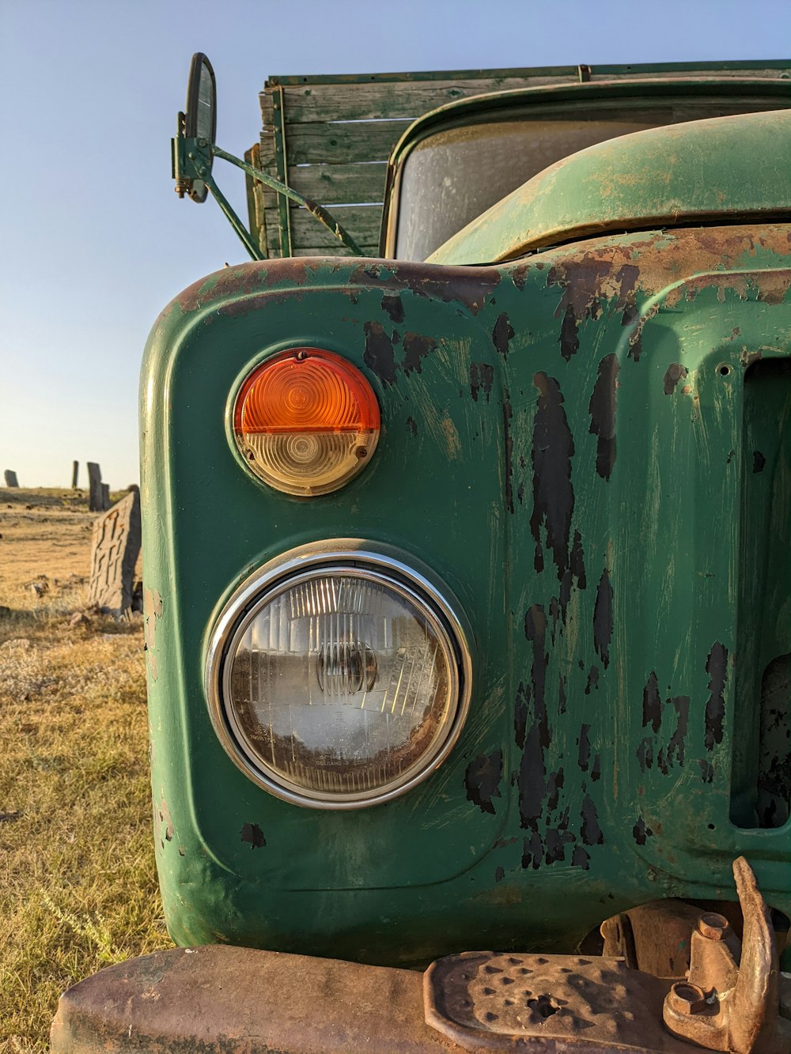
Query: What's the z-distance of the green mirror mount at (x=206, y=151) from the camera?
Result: 2069 millimeters
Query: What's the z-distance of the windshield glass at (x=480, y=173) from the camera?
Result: 2156 millimeters
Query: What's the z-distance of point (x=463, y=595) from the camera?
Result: 1359 millimeters
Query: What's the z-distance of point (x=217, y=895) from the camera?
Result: 1359 millimeters
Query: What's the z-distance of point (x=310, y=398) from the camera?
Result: 1333 millimeters
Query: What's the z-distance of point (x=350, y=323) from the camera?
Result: 1357 millimeters
